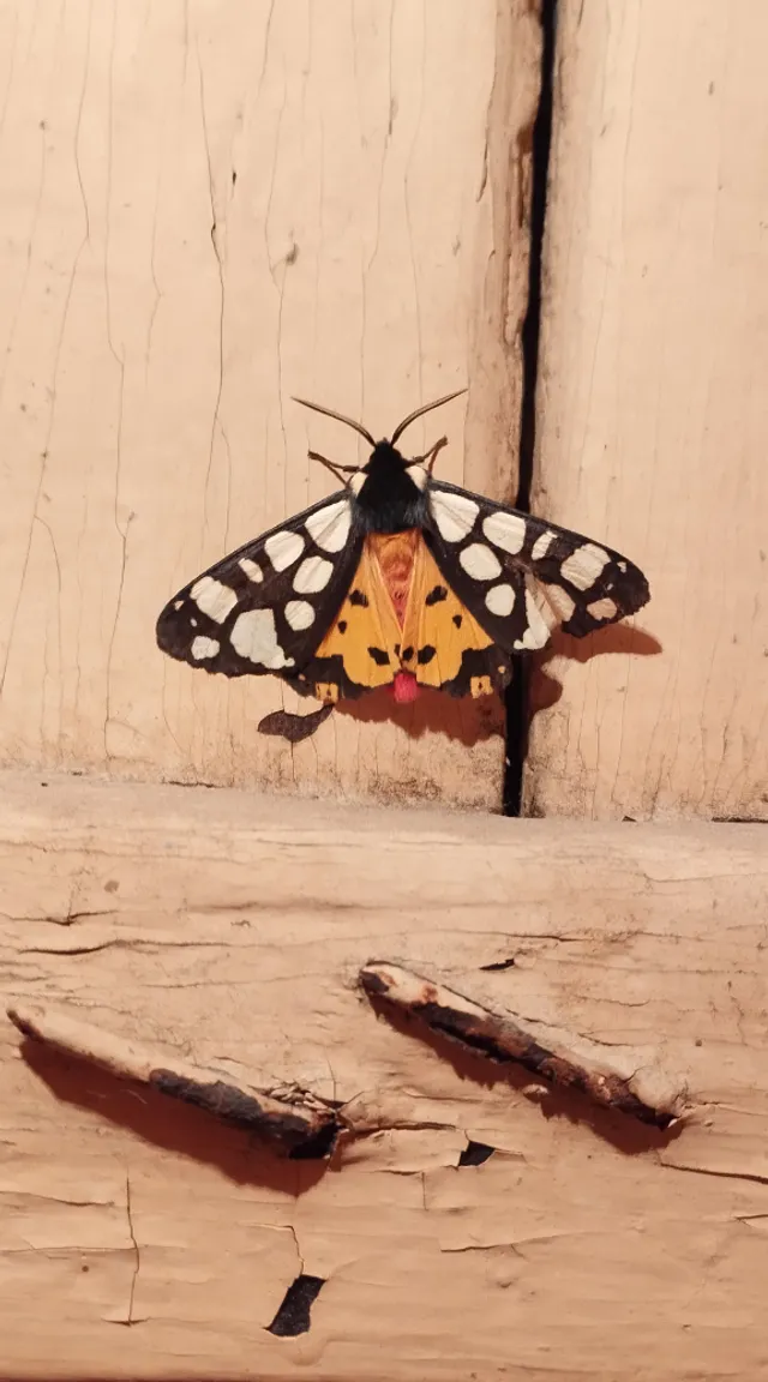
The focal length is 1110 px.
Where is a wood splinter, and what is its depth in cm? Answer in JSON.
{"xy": [525, 1046], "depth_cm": 10.7}
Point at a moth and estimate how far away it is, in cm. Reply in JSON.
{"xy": [396, 584], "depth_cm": 12.1}
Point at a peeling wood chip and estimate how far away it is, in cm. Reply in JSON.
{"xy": [191, 1083], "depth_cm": 10.6}
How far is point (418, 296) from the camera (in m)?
0.12
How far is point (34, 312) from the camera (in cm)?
12.1
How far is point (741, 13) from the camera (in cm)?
11.6
